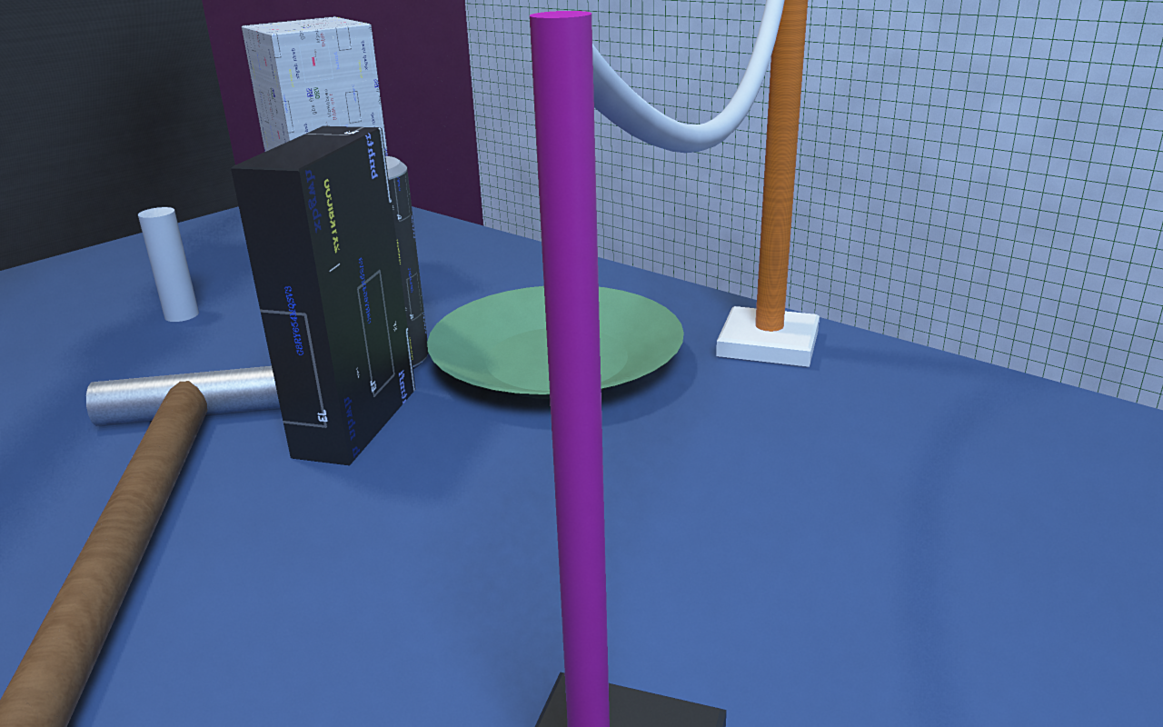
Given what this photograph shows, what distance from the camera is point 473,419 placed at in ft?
1.80

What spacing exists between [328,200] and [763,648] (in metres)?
0.29

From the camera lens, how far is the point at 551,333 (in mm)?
209

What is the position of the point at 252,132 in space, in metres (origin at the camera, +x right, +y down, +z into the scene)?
(-1.304, -0.916, 3.642)

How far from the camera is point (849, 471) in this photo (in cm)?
48.6

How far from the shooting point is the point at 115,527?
16.53 inches

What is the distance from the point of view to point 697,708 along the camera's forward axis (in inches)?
12.94

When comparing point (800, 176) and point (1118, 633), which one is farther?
point (800, 176)

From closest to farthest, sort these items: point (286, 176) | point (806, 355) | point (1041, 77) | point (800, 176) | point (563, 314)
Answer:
point (563, 314) → point (286, 176) → point (806, 355) → point (1041, 77) → point (800, 176)

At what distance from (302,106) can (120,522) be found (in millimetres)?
342

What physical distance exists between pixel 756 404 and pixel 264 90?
0.42 meters

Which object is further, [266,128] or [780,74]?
[266,128]

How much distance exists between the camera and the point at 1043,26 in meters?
0.72

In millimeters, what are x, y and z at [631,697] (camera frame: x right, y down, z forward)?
(18, 121, 334)

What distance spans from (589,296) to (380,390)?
35.1cm

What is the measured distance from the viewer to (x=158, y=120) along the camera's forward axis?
1085mm

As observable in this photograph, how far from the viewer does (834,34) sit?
82.9 cm
